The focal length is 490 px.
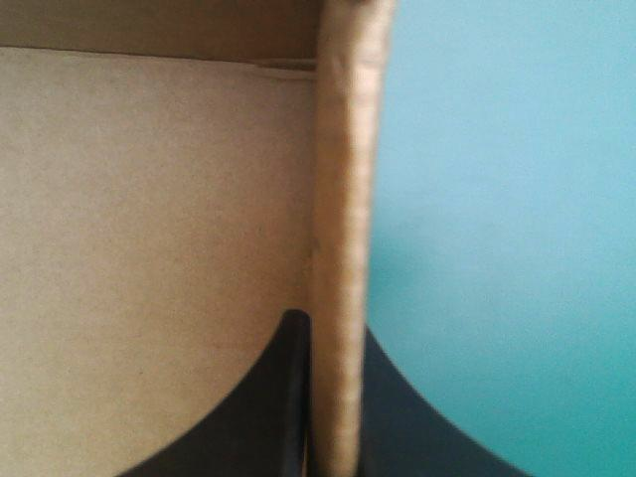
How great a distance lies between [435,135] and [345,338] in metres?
0.112

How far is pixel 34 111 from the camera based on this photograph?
6.11 inches

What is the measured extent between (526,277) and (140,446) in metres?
0.148

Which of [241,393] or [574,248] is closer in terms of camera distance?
[241,393]

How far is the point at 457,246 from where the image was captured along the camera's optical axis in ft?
0.568

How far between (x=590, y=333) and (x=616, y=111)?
0.079 m

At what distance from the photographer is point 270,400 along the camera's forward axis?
0.079m

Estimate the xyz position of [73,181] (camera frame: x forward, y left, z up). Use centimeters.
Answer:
(15.9, 7.8, 1.1)

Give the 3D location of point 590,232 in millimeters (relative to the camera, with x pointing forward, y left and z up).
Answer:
(176, -97, -6)

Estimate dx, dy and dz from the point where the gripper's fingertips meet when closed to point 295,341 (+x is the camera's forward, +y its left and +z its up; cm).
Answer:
(-2.2, 0.6, 0.6)

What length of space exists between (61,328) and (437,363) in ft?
0.429

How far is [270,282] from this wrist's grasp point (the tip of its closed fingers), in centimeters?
4.7

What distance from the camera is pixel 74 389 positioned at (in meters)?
0.170

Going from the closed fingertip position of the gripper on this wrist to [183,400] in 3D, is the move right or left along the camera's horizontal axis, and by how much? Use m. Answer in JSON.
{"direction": "left", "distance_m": 0.047}

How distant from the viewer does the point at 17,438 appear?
0.172 m

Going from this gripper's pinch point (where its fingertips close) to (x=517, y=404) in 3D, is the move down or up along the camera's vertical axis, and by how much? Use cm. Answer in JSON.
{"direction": "down", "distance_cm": 3.7}

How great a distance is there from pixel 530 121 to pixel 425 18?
5.0 centimetres

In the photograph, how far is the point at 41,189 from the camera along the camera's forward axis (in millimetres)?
159

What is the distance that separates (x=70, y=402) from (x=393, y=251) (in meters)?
0.123

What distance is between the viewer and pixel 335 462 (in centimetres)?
7.4

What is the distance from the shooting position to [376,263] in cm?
17.2

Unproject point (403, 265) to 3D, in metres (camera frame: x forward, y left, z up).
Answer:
(0.173, -0.031, -0.018)

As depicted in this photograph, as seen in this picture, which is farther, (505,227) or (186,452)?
(505,227)

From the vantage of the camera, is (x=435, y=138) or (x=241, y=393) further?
(x=435, y=138)

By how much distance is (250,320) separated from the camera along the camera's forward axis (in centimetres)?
16.7
